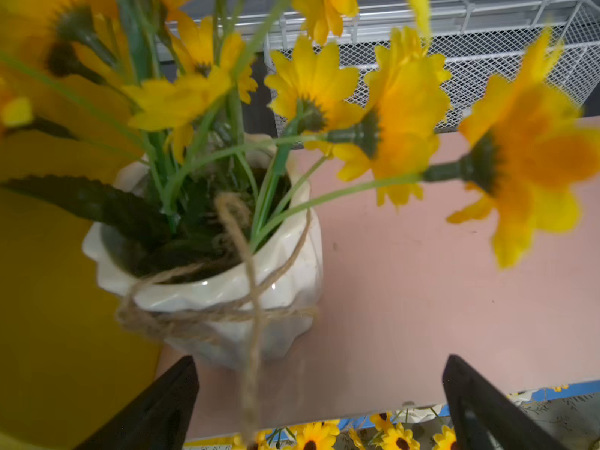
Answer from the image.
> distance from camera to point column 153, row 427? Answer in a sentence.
The distance between the lens and point column 153, row 427 is 75 mm.
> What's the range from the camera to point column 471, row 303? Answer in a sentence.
The picture puts point column 471, row 303 at a depth of 138 mm.
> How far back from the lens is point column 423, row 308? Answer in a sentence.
From where the picture was taken, point column 423, row 308 is about 140 mm away.
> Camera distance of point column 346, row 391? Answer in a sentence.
Judging by eye, point column 346, row 391 is 124 mm from the camera.
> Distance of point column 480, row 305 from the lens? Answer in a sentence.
From the viewpoint of this photo, point column 480, row 305 is 138 mm away.
